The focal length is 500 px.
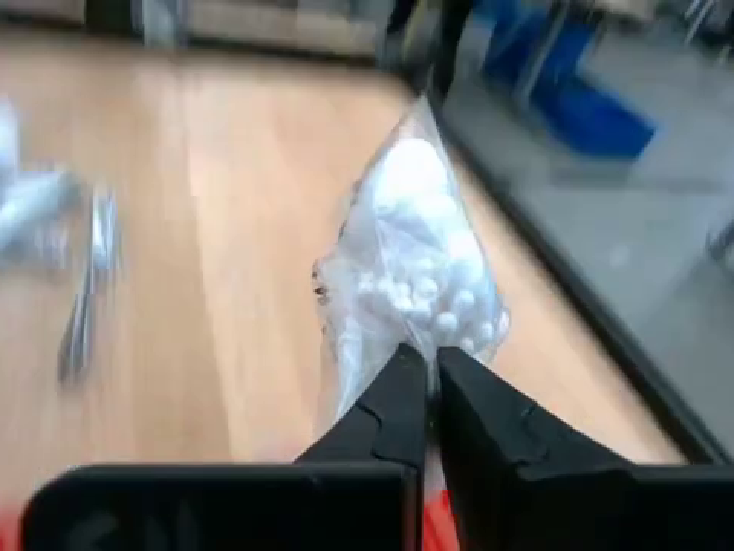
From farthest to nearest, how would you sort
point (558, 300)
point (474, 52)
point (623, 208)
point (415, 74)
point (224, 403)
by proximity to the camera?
point (474, 52)
point (623, 208)
point (415, 74)
point (558, 300)
point (224, 403)

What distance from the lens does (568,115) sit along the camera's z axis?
2908 millimetres

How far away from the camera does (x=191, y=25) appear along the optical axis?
616 millimetres

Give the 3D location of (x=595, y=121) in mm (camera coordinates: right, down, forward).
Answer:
(1338, -899, 2850)

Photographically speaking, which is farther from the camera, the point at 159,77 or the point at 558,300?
the point at 159,77

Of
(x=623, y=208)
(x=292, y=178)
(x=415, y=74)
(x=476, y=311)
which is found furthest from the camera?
(x=623, y=208)

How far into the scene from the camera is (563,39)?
3.070m

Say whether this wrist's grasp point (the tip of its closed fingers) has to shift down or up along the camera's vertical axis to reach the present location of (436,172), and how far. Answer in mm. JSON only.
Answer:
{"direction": "up", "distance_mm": 47}

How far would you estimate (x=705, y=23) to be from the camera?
4885 mm

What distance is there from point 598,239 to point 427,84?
1.835m

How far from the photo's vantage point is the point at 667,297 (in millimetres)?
2046

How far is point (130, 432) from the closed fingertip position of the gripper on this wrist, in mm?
217

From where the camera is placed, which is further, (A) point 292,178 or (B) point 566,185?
(B) point 566,185

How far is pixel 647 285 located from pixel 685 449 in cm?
198.9

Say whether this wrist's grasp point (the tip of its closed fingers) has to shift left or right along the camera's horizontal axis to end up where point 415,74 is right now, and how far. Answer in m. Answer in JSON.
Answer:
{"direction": "right", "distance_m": 0.056}

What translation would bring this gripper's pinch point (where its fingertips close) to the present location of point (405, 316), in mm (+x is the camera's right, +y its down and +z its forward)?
(-4, -10, 0)

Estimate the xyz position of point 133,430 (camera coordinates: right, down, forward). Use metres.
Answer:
(-0.124, 0.083, 0.264)

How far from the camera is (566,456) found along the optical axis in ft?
0.191

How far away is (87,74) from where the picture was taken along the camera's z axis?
51.5 centimetres

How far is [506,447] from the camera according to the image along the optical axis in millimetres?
61

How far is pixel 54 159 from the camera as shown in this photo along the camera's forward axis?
0.406 m

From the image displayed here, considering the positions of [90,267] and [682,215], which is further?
[682,215]

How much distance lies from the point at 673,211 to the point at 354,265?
10.033 feet

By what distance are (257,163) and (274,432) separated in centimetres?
28.1

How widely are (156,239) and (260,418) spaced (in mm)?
167

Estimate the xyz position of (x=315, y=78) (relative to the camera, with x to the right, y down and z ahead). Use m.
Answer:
(-0.067, -0.259, 0.651)

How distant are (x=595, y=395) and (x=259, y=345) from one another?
0.248 metres
